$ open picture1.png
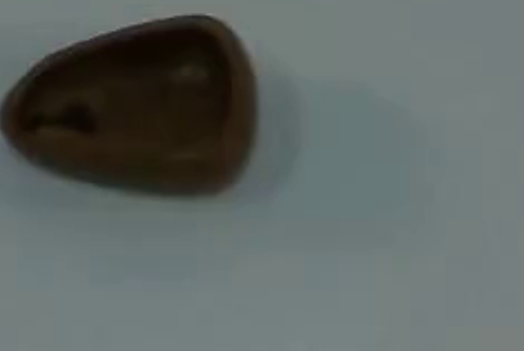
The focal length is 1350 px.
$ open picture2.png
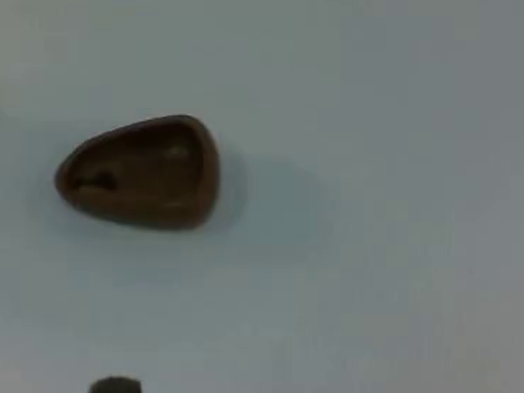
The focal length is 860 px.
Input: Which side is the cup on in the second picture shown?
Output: left
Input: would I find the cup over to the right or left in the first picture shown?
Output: left
